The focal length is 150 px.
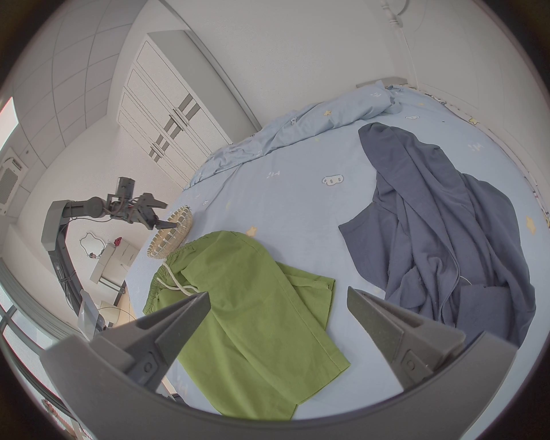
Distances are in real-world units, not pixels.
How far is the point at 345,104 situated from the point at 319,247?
0.616 meters

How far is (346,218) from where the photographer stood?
10.10 inches

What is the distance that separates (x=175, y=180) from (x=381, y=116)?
268.1 cm

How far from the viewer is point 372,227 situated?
211 mm

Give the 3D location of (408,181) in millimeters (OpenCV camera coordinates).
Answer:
(246, -72, 209)

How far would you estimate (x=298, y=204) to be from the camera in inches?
13.57

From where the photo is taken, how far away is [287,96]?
1240 mm

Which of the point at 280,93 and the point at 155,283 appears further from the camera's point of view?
the point at 280,93

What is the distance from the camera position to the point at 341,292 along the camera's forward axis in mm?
185

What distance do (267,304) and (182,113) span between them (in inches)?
69.64

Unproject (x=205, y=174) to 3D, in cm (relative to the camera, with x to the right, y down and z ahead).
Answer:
(-52.0, -34.7, 102.5)

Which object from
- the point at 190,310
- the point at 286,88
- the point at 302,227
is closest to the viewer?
the point at 190,310

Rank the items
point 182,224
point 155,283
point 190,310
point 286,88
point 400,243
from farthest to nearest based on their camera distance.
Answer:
point 286,88 → point 182,224 → point 155,283 → point 400,243 → point 190,310

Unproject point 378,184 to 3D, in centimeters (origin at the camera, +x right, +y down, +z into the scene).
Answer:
(20.9, -7.3, 25.6)

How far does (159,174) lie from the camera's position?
81.37 inches

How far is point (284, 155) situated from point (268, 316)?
21.63 inches

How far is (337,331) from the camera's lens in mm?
155

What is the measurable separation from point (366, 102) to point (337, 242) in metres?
0.585

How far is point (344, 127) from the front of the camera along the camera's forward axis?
48.7 cm

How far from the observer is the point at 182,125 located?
125.7 cm

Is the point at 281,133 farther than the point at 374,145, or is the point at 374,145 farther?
the point at 281,133

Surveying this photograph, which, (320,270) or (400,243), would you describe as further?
(320,270)

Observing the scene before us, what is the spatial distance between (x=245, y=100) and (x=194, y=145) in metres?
0.769
